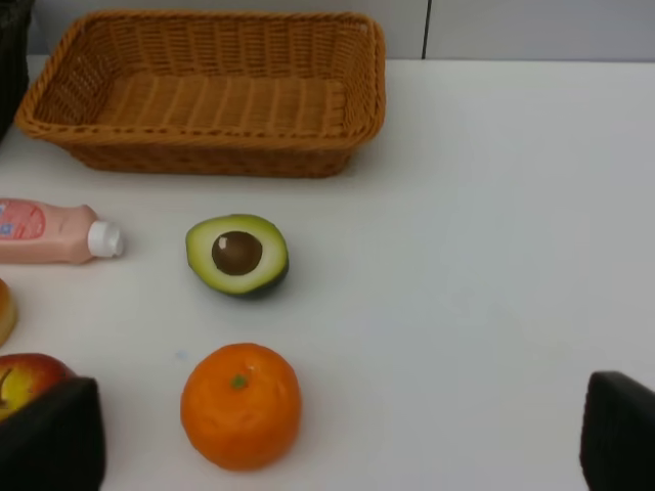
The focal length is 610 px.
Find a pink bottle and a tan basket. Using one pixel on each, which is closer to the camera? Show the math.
Pink bottle: at (39, 232), depth ≈ 46.6 cm
Tan basket: at (141, 91), depth ≈ 61.3 cm
Compare the depths: 46.6 < 61.3
Closer: pink bottle
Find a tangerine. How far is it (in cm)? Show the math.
Location: (242, 403)
Opposite edges: (241, 344), (241, 470)
Size in pixels = 470 - 344 = 126 px
Physical size ≈ 7.2 cm
Distance = focal length · physical size / size in pixels = 610 · 7.2 / 126 = 34.9 cm
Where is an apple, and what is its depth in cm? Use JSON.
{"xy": [28, 373], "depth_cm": 34.6}
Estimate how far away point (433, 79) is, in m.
0.632
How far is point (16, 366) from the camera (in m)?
0.351
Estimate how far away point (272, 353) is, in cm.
38.0
